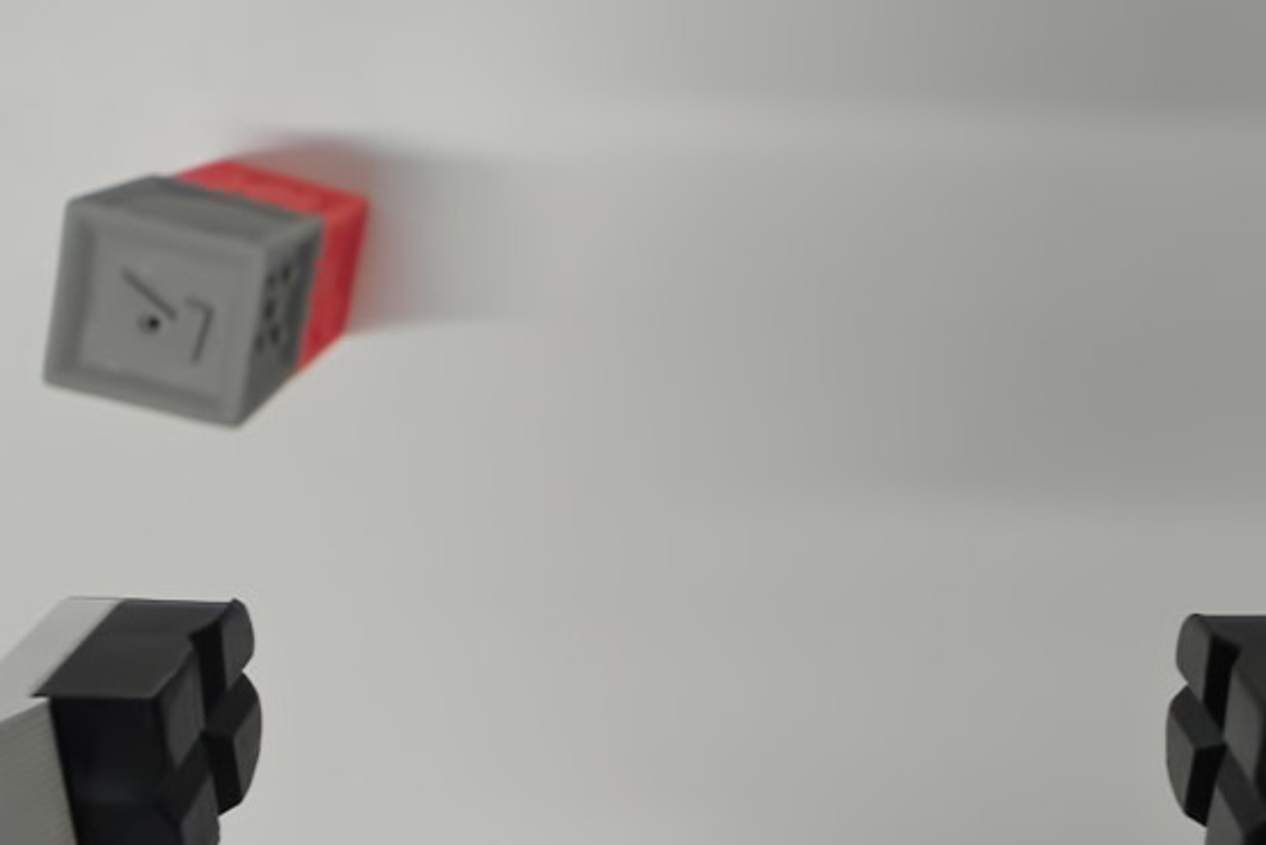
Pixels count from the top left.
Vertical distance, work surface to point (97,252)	105 mm
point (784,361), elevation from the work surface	0 mm
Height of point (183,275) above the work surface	104 mm
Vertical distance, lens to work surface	427 mm
